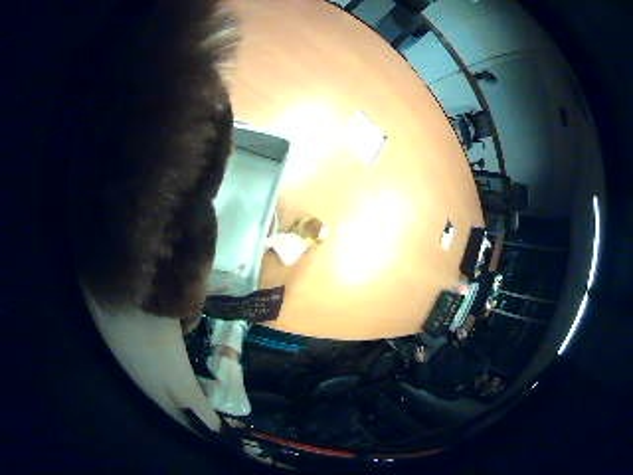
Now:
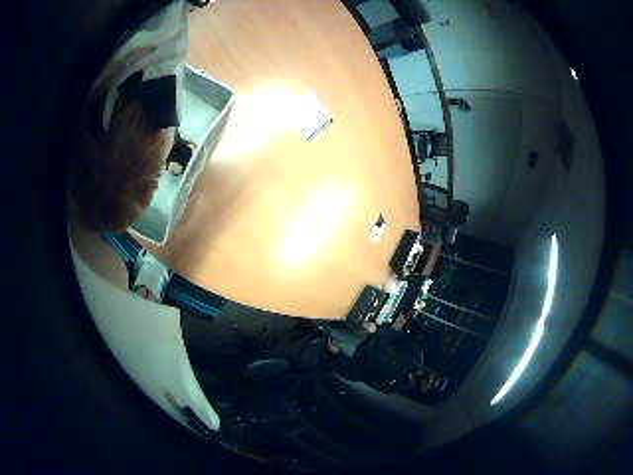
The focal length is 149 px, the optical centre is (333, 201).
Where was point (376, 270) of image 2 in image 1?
[448, 276]
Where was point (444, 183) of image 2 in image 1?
[496, 166]
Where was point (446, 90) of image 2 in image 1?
[468, 66]
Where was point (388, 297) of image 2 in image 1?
[463, 301]
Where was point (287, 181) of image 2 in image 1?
[356, 210]
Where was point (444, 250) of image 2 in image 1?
[507, 238]
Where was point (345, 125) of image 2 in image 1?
[398, 138]
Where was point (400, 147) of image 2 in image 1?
[453, 144]
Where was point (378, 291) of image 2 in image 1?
[453, 297]
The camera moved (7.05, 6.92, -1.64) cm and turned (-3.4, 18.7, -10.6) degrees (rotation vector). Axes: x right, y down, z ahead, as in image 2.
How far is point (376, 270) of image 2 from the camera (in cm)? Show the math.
Same point in image 1: (448, 276)
Lens distortion: too large to triangulate
Estimated depth ~ 112.0 cm
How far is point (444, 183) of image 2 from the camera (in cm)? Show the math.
Same point in image 1: (496, 166)
Lens distortion: too large to triangulate
Estimated depth ~ 278.2 cm
